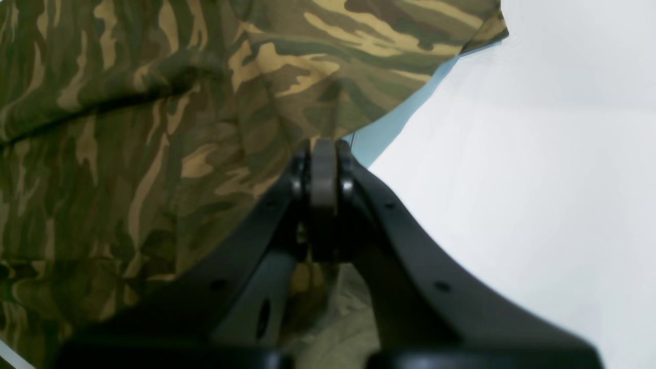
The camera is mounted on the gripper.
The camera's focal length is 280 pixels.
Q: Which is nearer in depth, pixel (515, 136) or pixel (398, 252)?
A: pixel (398, 252)
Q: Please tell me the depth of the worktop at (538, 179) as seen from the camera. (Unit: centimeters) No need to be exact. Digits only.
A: 20
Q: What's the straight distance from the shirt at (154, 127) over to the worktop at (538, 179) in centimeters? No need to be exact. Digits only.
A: 28
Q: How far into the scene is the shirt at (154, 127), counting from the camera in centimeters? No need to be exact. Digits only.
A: 21
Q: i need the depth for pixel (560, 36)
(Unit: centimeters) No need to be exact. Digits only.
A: 20
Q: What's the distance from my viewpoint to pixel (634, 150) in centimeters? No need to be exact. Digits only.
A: 19
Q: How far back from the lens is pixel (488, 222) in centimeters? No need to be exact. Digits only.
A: 20
